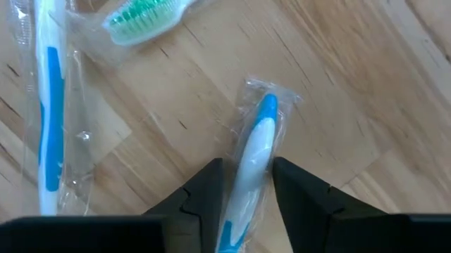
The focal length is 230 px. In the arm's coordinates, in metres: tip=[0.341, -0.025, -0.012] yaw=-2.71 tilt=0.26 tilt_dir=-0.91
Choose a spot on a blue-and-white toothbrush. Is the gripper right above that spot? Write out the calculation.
Blue-and-white toothbrush: pixel (249, 179)
Spot straight below the gripper: (251, 164)
Offset right in the image ≈ -0.002 m
Offset up in the image ≈ -0.005 m
Image right, in the arm's axes = (cos(yaw), sin(yaw)) = (cos(-2.71), sin(-2.71)) = (-0.908, -0.418)
Image up, in the arm's axes = (-sin(yaw), cos(yaw)) = (0.418, -0.908)
Move = offset right · image right + offset up · image up = -0.002 · (-0.908, -0.418) + (-0.005) · (0.418, -0.908) = (0.000, 0.005) m
New position = tip + move = (0.341, -0.025) + (0.000, 0.005) = (0.341, -0.020) m
Length of the move = √(0.000² + 0.005²) = 0.005 m
Lined up (within 0.02 m)? 0.005 < 0.02, so yes
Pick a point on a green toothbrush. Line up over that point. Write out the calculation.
Green toothbrush: pixel (144, 18)
Spot straight below the gripper: (251, 164)
Offset right in the image ≈ -0.044 m
Offset up in the image ≈ 0.063 m
Image right, in the arm's axes = (cos(yaw), sin(yaw)) = (cos(-2.71), sin(-2.71)) = (-0.908, -0.418)
Image up, in the arm's axes = (-sin(yaw), cos(yaw)) = (0.418, -0.908)
Move = offset right · image right + offset up · image up = -0.044 · (-0.908, -0.418) + 0.063 · (0.418, -0.908) = (0.066, -0.039) m
New position = tip + move = (0.341, -0.025) + (0.066, -0.039) = (0.407, -0.064) m
Length of the move = √(0.066² + (-0.039)²) = 0.077 m
Lined up before moving (within 0.02 m)? 0.077 ≥ 0.02, so no
